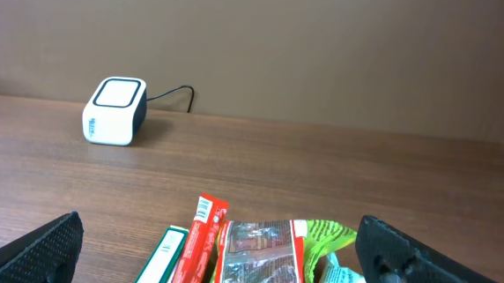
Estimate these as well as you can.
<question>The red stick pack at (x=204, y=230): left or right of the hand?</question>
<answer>left</answer>
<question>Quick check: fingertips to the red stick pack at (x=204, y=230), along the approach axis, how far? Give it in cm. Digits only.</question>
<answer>12.8</answer>
